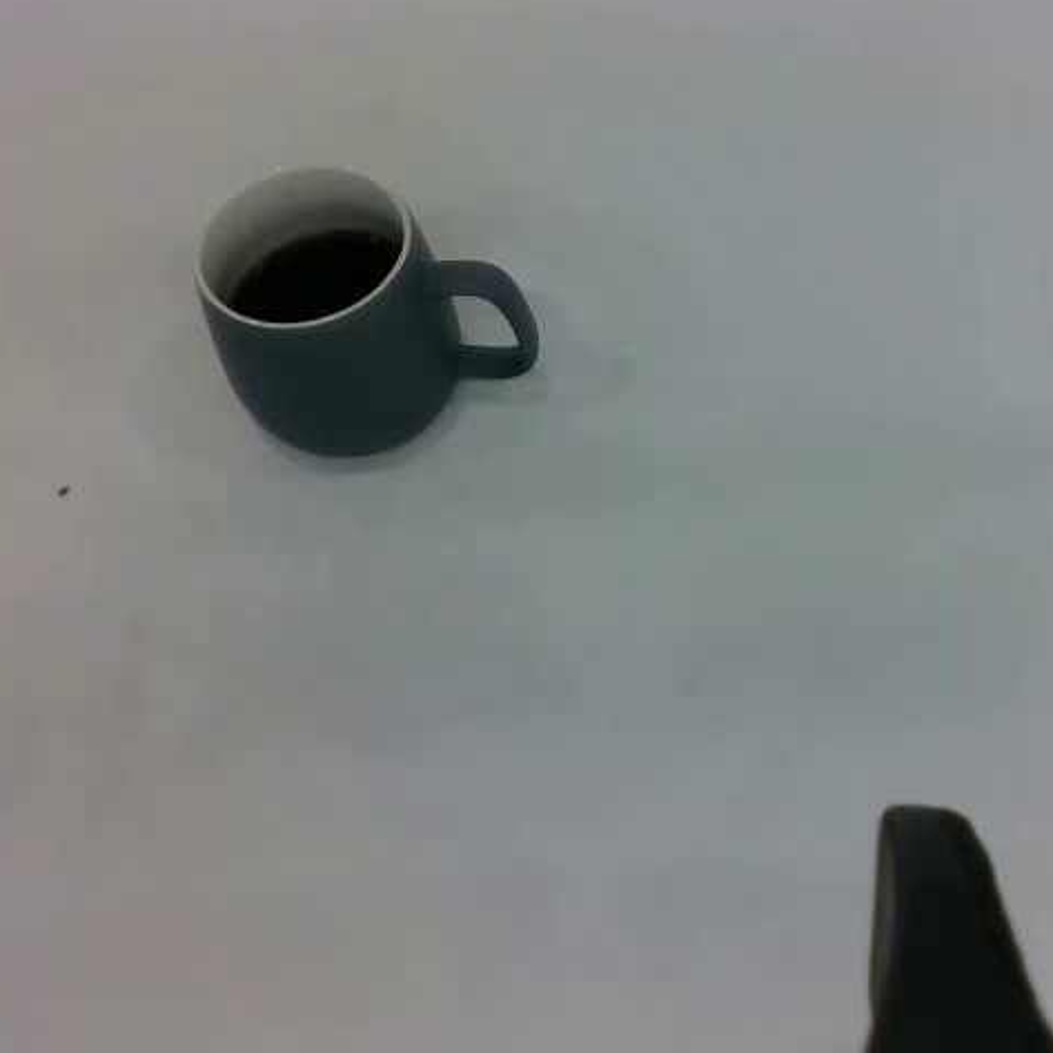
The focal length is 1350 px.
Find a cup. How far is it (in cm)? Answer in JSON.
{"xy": [332, 343], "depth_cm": 50.3}
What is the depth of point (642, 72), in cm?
68.1
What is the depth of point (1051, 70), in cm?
67.8
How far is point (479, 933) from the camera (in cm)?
46.8
